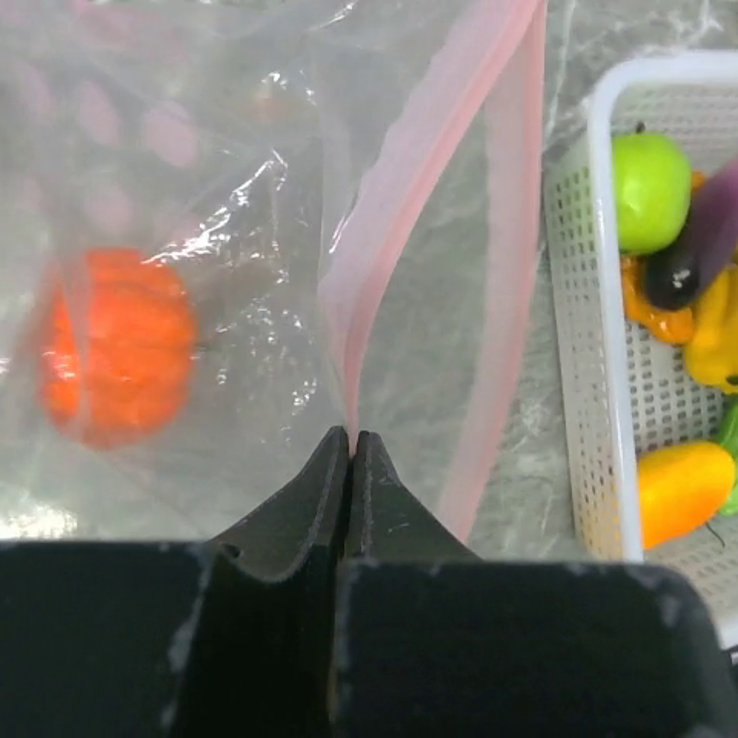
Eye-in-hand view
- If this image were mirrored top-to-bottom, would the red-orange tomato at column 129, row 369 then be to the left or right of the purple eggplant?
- left
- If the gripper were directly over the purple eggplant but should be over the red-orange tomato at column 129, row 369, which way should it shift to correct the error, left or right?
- left
